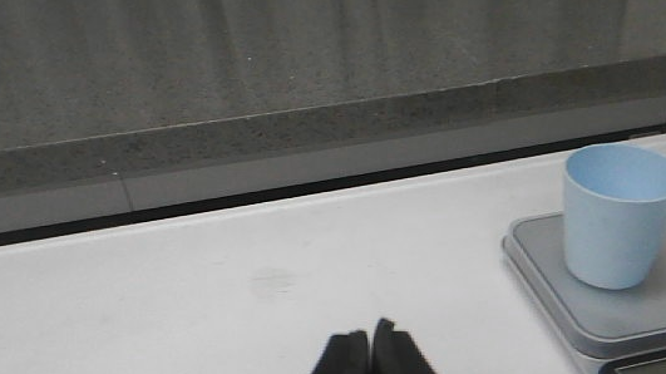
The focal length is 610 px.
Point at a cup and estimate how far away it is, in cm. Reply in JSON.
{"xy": [622, 245], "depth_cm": 41.4}
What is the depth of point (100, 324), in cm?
49.4
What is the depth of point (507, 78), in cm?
61.3
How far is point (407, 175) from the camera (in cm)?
66.4
